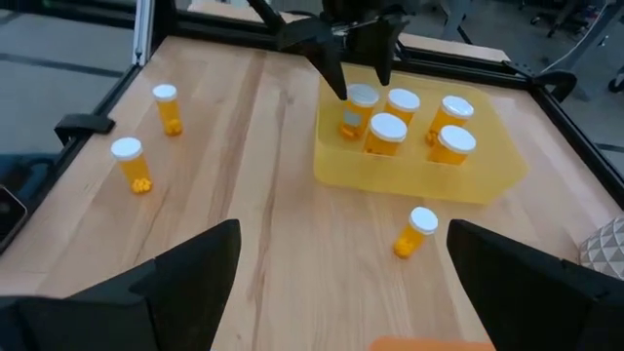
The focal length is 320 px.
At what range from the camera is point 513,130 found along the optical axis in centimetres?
54.2

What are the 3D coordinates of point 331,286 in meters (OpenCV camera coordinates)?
(0.018, 0.106, 0.306)

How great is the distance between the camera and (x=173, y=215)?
1.083 feet

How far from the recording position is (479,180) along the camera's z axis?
369 millimetres

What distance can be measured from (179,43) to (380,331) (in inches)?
21.99

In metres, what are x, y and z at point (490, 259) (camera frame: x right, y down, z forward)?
(0.047, 0.022, 0.084)

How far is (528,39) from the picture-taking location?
10.264 feet

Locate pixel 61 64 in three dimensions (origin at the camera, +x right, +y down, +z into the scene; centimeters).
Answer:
(-144.0, -64.2, 178.8)

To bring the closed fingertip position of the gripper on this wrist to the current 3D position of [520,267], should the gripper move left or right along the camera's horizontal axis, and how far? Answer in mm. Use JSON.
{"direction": "right", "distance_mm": 38}

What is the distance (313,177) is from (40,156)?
0.302 m

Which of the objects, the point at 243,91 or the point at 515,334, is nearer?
the point at 515,334

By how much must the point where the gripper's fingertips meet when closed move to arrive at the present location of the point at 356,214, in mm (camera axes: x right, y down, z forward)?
(40, 26, 259)

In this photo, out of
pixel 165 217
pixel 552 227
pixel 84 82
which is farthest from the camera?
pixel 84 82

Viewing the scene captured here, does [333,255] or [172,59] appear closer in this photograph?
[333,255]

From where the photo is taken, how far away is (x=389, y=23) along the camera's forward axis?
38.0 centimetres

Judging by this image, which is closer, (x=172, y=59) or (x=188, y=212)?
(x=188, y=212)

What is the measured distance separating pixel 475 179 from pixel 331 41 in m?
0.228

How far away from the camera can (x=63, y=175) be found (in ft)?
1.122

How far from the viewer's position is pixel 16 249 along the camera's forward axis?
0.283 meters

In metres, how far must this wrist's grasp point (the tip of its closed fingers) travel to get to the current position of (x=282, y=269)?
0.217

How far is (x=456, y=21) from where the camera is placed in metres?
2.667

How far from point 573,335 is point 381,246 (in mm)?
289

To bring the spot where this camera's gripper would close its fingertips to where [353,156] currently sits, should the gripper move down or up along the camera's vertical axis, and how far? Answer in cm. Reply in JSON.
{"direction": "up", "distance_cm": 4.1}

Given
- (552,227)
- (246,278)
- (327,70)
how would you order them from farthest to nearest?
(552,227)
(327,70)
(246,278)

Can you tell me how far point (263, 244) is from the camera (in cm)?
32.5

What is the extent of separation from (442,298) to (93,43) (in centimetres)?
247.3

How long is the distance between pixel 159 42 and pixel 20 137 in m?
1.327
